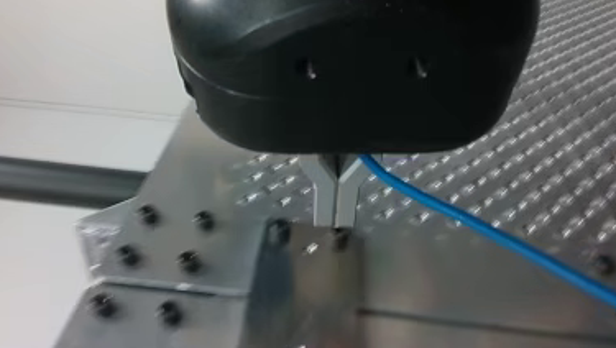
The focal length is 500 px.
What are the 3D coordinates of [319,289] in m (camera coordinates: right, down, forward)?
(0.005, 0.054, 0.232)

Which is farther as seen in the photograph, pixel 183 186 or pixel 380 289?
pixel 183 186

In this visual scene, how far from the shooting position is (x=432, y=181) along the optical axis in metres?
0.314

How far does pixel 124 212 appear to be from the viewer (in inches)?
11.34

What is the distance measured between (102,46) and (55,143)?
12.22 inches

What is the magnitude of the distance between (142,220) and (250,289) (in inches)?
2.98

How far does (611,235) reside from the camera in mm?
285

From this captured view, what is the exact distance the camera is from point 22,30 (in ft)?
4.688

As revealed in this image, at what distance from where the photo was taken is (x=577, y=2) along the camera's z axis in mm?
623

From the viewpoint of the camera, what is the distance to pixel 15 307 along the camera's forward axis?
3.307 feet

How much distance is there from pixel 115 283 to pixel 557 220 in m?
0.243

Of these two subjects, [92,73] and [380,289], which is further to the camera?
[92,73]

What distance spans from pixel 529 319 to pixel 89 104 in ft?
5.155

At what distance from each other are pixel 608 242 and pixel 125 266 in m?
0.259

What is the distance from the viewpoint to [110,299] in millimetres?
221

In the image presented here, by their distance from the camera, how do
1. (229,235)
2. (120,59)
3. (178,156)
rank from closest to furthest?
(229,235)
(178,156)
(120,59)

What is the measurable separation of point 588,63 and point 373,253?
1.147 feet

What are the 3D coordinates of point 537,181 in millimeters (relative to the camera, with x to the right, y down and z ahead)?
(146, 5, 322)

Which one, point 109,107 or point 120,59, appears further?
point 109,107

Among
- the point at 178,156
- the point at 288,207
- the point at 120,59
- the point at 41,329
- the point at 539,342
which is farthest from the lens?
the point at 120,59

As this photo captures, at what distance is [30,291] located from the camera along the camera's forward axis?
3.415 ft

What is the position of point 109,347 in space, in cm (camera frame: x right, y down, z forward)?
(-8.2, 7.2, 20.4)

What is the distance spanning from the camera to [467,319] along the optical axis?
230 millimetres
